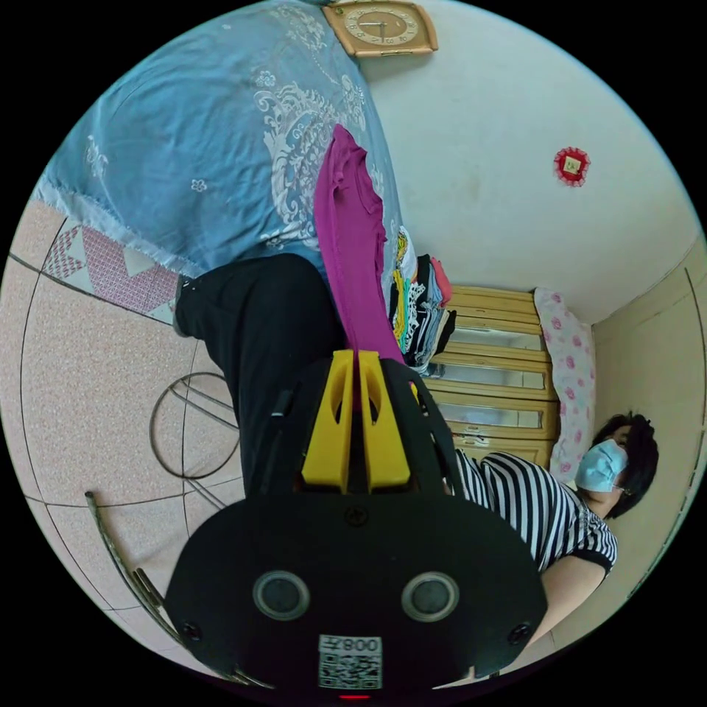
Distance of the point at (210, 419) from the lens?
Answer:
78.8cm
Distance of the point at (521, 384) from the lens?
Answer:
173.6cm
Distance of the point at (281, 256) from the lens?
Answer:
33.7cm
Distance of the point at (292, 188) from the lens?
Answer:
27.4cm
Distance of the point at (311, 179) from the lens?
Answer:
32.4cm
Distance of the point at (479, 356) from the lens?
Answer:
192.0cm
